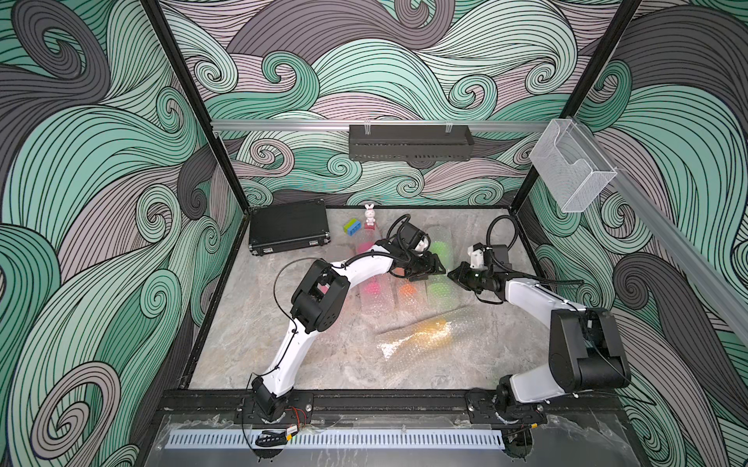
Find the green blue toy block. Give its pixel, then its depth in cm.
(351, 227), 114.8 cm
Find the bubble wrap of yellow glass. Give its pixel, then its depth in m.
(459, 337), 0.802 m
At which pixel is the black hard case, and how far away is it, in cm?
(305, 222), 121.9 cm
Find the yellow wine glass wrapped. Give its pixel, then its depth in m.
(435, 332), 0.795 m
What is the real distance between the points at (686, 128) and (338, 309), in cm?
83.4
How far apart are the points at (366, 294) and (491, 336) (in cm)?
40.8
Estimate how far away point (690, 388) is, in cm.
60.2
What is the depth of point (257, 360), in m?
0.83
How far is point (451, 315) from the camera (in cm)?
84.4
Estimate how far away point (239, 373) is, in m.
0.81
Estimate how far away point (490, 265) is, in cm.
75.3
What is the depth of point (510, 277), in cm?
67.0
